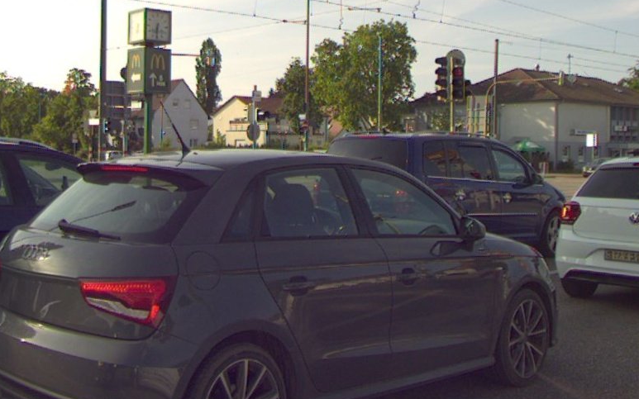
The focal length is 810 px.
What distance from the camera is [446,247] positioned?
4.82 m

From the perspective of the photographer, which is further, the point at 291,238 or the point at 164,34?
the point at 164,34

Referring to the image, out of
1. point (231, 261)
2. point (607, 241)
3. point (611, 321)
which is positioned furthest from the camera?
point (607, 241)

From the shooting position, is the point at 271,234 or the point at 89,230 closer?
the point at 89,230

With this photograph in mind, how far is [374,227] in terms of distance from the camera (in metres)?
4.44

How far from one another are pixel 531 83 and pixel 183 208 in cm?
8156

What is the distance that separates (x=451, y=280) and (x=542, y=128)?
78.4 m

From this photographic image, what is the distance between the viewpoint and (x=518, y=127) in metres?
82.0

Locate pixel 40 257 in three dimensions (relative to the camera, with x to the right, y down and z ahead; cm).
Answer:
(-125, 25, 351)

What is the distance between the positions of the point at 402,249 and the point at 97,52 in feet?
108

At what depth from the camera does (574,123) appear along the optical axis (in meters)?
83.0

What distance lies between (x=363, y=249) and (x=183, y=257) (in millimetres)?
1134

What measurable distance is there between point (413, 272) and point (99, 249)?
5.89ft

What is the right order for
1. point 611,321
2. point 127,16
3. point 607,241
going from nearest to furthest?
point 611,321
point 607,241
point 127,16

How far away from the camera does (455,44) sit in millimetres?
21806

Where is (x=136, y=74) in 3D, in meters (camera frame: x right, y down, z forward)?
(-5.54, -3.63, 24.00)

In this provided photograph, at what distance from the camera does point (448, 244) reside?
486 centimetres

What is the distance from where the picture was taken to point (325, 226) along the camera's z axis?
4.11 m

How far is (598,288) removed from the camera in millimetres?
8491

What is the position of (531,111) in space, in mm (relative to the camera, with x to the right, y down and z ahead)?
(19685, -8181, 81043)

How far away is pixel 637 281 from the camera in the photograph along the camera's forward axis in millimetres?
8665

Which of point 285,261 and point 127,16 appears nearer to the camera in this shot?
point 285,261

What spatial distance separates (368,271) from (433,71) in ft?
59.0
